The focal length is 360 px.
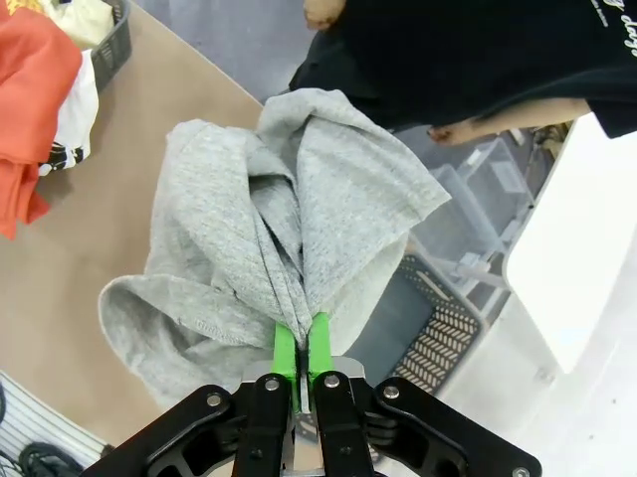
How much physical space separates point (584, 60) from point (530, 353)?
1627 millimetres

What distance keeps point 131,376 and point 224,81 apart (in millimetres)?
462

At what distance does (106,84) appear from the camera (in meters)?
0.413

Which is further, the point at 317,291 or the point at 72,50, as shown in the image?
the point at 72,50

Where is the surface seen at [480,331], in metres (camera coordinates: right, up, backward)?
(0.263, -0.138, -0.542)

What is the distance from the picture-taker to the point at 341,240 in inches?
5.88

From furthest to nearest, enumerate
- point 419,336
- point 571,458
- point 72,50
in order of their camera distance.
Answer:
1. point 571,458
2. point 419,336
3. point 72,50

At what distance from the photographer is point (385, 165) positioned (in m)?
0.163

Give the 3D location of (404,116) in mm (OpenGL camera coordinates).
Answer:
(179, 271, -710)

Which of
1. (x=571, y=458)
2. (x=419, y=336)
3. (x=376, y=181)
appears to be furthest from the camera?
(x=571, y=458)

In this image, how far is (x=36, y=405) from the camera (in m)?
0.529

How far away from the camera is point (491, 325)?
183.6 centimetres

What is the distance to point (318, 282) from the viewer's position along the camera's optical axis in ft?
0.466

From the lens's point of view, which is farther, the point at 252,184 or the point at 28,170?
the point at 28,170

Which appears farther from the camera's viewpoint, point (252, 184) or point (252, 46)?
point (252, 46)

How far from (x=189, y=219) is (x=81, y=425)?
1.841ft

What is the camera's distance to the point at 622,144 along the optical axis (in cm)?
88.1

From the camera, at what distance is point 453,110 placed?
589 millimetres

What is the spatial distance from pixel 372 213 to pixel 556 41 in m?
0.383

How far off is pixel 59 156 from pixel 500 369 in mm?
1925

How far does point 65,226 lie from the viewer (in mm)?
425

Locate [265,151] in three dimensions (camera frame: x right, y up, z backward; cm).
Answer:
(-2.5, 4.5, -16.5)

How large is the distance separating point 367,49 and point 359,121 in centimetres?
51.0
